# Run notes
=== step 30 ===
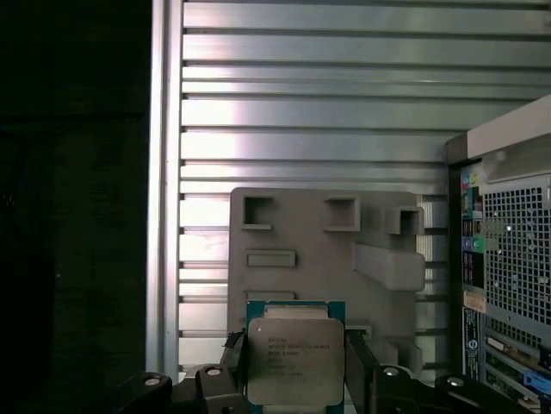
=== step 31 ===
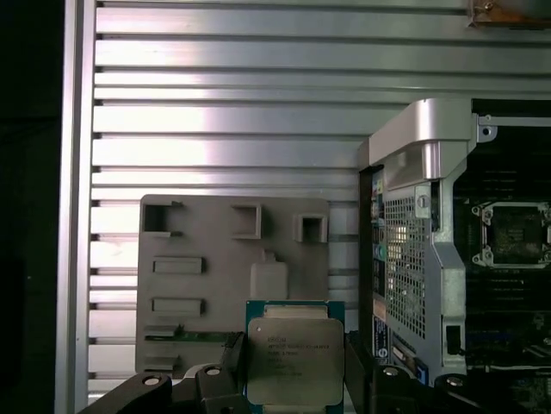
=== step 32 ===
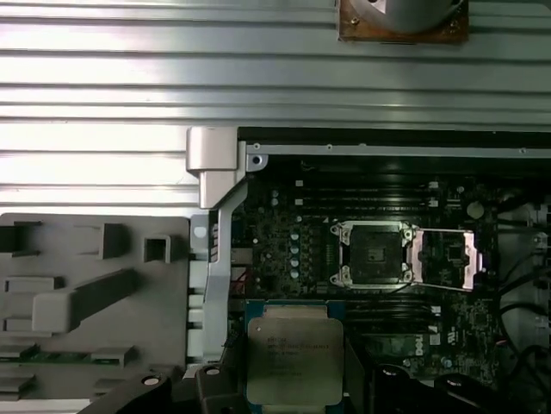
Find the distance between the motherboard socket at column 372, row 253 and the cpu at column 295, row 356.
25.4cm or so.
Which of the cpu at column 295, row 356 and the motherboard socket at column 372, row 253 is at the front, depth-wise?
The cpu.
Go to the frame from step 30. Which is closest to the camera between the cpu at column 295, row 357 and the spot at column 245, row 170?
Should be the cpu at column 295, row 357.
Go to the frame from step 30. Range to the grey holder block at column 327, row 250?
Maybe 39.5cm.
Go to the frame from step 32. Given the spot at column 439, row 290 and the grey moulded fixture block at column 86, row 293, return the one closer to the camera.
The grey moulded fixture block at column 86, row 293 is nearer the lens.
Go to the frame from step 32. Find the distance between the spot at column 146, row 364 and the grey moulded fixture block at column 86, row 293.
Just about 14.7cm.
